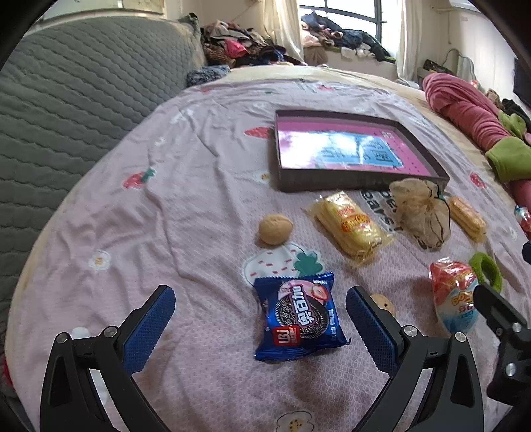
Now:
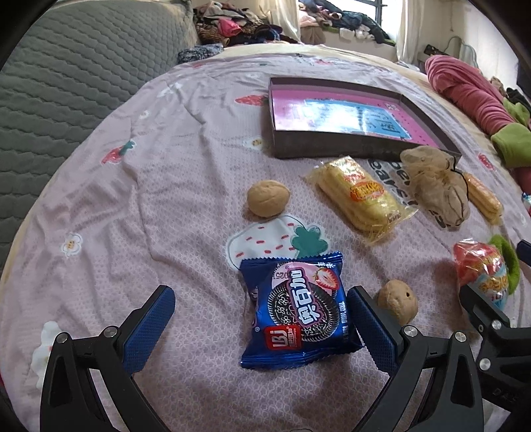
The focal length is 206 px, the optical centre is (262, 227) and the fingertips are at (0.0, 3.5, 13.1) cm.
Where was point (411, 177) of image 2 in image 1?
[398, 206]
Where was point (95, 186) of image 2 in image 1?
[121, 209]
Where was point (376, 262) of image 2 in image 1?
[361, 280]
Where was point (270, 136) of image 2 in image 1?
[276, 171]
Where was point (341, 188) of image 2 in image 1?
[334, 221]
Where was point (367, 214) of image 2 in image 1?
[354, 242]
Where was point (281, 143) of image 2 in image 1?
[286, 179]
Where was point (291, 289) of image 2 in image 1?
[293, 300]
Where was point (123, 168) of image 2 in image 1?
[147, 195]
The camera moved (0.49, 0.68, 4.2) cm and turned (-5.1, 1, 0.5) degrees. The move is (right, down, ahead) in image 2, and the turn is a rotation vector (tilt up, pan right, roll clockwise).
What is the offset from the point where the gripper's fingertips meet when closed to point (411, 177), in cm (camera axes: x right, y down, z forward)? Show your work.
Same point in image 1: (398, 206)
Lens distortion: too large to triangulate
Depth by eye ~ 16.6 cm
Right of the camera ~ 15.3 cm
Down from the camera ~ -5.1 cm
From the fingertips = (right, down, depth) - fingertips = (15.3, -5.1, 16.6) - (0.0, 3.5, 13.1) = (15.3, -8.6, 3.5) cm
Between the fingers? no
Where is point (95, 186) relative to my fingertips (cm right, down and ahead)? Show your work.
Same point in image 1: (121, 209)
Lens distortion: too large to triangulate
Depth by eye ~ 19.4 cm
Right of the camera ~ -21.3 cm
Down from the camera ~ -5.3 cm
From the fingertips = (right, down, depth) - fingertips = (-21.3, -5.3, 19.4) - (0.0, 3.5, 13.1) = (-21.3, -8.8, 6.3) cm
Between the fingers? no
